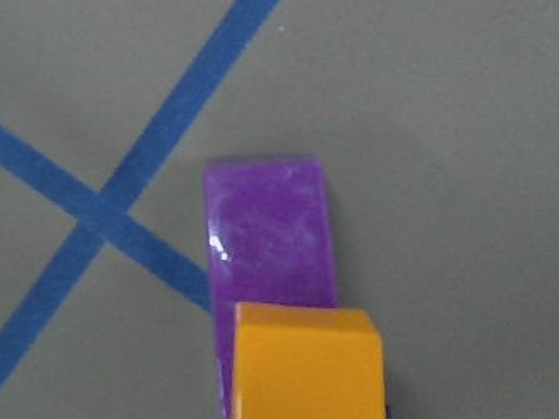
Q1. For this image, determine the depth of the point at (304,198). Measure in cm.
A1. Roughly 19.9 centimetres.

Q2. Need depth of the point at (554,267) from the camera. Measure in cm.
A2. About 22.8 centimetres from the camera.

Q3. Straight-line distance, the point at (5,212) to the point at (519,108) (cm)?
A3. About 14.6 centimetres, straight-line.

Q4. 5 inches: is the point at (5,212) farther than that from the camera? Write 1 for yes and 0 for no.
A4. 1

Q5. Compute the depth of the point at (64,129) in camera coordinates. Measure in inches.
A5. I'd say 8.4 inches.

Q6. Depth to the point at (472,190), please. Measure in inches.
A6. The point at (472,190) sits about 8.8 inches away.

